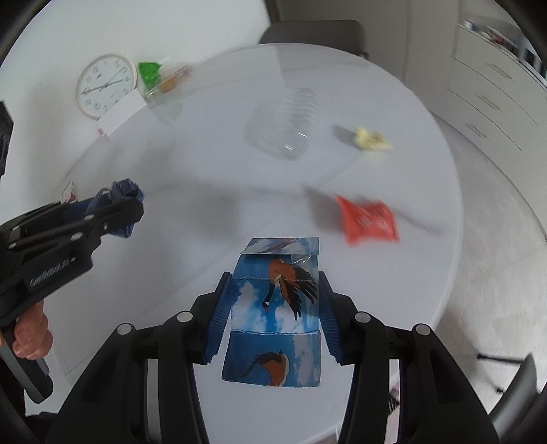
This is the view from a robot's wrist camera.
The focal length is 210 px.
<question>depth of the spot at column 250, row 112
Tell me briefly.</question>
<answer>Around 377 millimeters.</answer>
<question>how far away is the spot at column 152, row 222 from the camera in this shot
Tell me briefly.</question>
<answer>301 millimeters from the camera.</answer>
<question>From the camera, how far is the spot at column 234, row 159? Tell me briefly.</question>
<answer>The depth is 321 millimeters.</answer>
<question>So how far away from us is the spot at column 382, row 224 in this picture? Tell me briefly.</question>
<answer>Close to 208 millimeters.</answer>
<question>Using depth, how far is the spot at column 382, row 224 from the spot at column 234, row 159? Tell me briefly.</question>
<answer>About 237 millimeters apart.</answer>
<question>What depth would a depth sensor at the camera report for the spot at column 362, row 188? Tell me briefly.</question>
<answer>Its depth is about 252 millimeters.</answer>
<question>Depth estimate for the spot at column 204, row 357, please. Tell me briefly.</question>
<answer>The camera is 61 millimeters from the spot at column 204, row 357.</answer>
